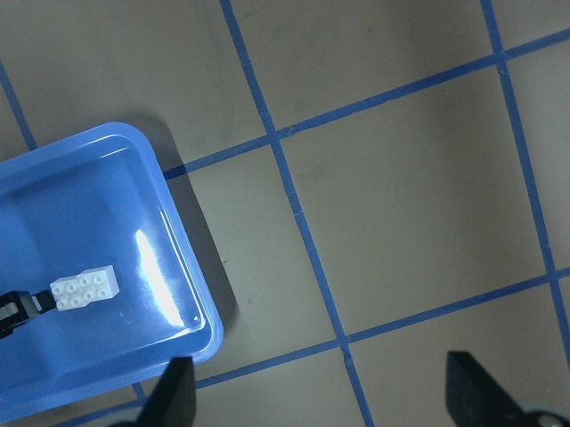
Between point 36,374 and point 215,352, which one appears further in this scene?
point 36,374

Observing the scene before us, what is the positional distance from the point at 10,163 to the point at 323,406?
1.409ft

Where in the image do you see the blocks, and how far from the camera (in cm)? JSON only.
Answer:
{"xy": [85, 289], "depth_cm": 44.5}

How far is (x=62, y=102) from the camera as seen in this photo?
430mm

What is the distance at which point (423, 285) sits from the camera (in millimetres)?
454

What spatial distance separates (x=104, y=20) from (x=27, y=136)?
0.148 metres

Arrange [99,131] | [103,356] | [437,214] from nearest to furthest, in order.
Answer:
[99,131], [437,214], [103,356]

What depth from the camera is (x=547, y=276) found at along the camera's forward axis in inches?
17.64

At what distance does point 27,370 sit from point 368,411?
406 mm

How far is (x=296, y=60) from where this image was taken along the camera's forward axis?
415mm

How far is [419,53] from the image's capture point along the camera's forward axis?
16.13 inches

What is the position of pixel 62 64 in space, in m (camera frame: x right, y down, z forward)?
(-0.230, -0.153, 0.423)

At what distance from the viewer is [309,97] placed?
1.382ft

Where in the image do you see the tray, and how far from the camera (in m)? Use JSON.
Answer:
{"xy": [89, 223], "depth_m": 0.452}

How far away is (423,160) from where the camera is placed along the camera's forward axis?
0.429 m

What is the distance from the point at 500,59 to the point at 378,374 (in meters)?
0.361

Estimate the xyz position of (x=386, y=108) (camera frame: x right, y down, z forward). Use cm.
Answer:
(10.1, -10.7, 42.1)

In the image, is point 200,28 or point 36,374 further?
point 36,374

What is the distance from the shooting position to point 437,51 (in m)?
0.409
